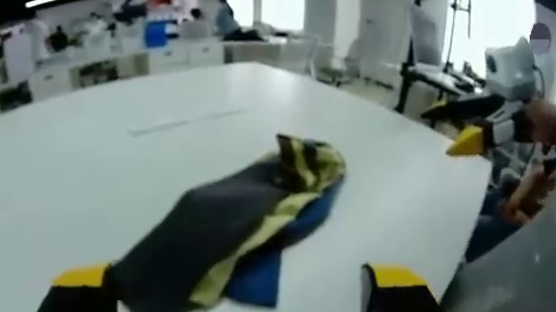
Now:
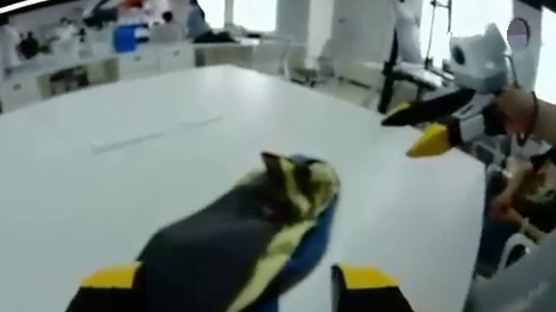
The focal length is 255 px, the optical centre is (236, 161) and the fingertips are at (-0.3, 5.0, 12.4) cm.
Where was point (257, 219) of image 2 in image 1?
[268, 185]
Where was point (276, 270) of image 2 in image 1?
[281, 226]
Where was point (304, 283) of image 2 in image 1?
[305, 242]
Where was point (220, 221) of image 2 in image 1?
[238, 185]
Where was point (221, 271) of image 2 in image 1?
[236, 220]
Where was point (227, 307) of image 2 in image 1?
[239, 247]
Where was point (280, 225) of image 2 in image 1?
[287, 192]
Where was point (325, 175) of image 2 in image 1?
[332, 156]
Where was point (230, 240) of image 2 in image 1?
[244, 199]
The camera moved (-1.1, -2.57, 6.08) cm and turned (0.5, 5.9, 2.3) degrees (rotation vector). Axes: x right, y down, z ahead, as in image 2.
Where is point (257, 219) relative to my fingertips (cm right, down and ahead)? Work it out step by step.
Same point in image 1: (268, 185)
Lens distortion: small
With the camera's turn undone = (268, 185) rotated by (-0.5, -5.9, -2.3) degrees = (243, 186)
Shift in y = 186 - 219 = -33 px
Pixels from centre = 186 - 161 = 25 px
Depth = (focal length · move down - pixels from centre · move ahead) / shift = (255 · (-2.57) - 25 · 6.08) / (-33) = (-655.35 - 152) / (-33) = -807.35 / (-33) = 24.5 cm
Right of the camera ≈ 2.1 cm
Down from the camera ≈ 5.7 cm
From the fingertips = (right, down, depth) - fingertips = (2.1, 5.7, 24.5) - (-0.3, 5.0, 12.4) = (2.4, 0.7, 12.1) cm
Between the fingers? no
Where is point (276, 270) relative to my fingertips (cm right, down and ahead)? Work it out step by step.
Same point in image 1: (281, 226)
Lens distortion: too large to triangulate
Depth ≈ 20.6 cm
Right of the camera ≈ 3.5 cm
Down from the camera ≈ 9.5 cm
From the fingertips = (right, down, depth) - fingertips = (3.5, 9.5, 20.6) - (-0.3, 5.0, 12.4) = (3.8, 4.5, 8.2) cm
Between the fingers? no
